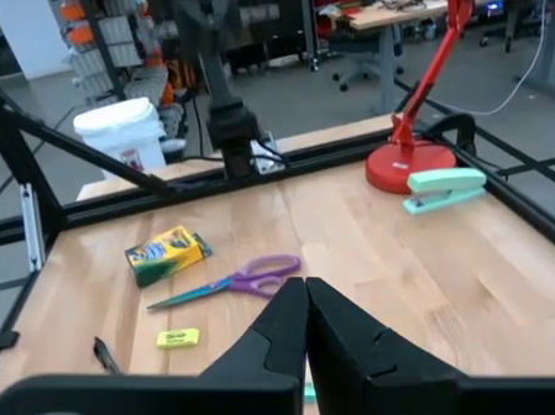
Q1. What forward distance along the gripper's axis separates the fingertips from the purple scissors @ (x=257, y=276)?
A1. Estimated 38 centimetres.

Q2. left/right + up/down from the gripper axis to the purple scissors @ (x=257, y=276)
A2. You'd move 2 centimetres to the left and 20 centimetres down.

